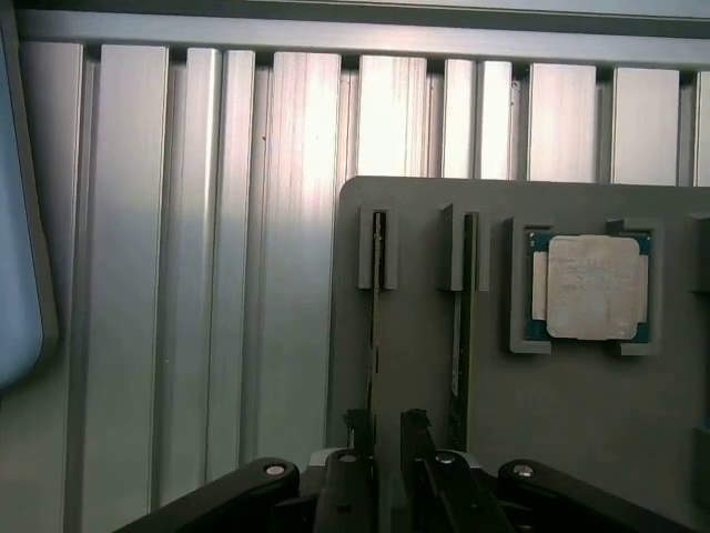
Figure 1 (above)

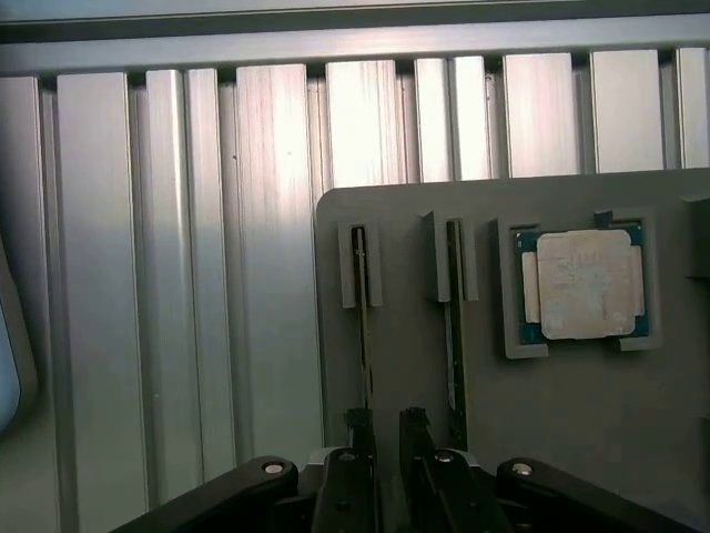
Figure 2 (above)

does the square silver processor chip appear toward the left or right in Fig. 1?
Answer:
right
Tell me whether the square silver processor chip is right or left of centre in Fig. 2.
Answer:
right
